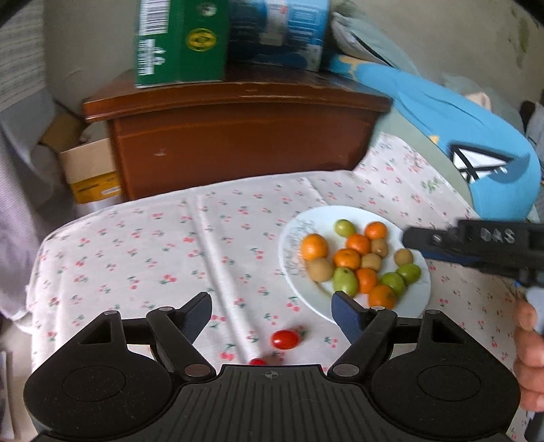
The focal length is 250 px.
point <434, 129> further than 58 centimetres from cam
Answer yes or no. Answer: no
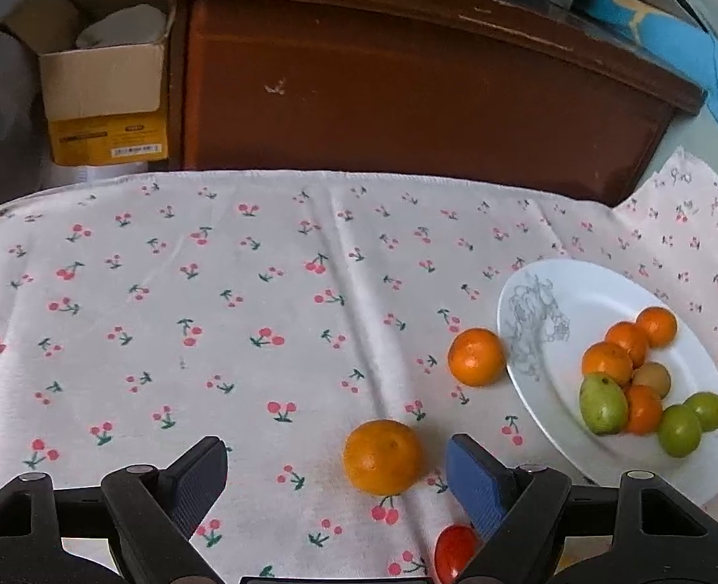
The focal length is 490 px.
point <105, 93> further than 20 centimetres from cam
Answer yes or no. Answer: yes
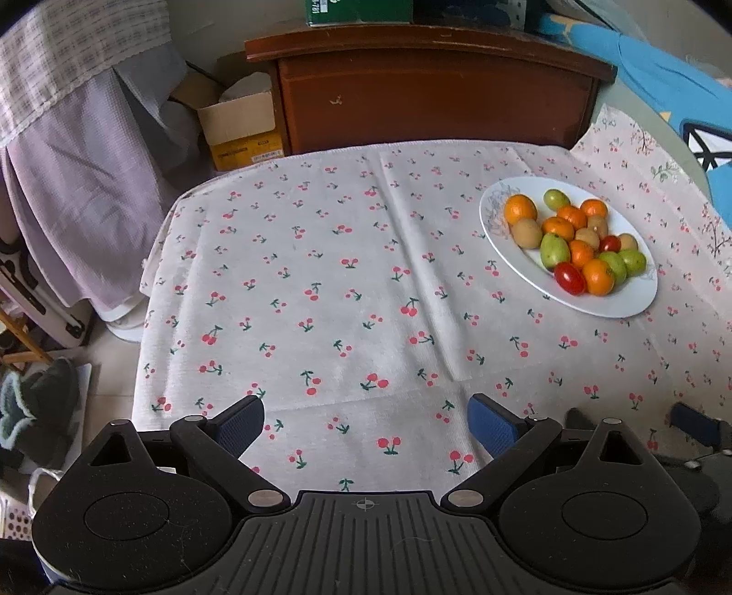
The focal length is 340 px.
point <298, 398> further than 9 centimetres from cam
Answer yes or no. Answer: yes
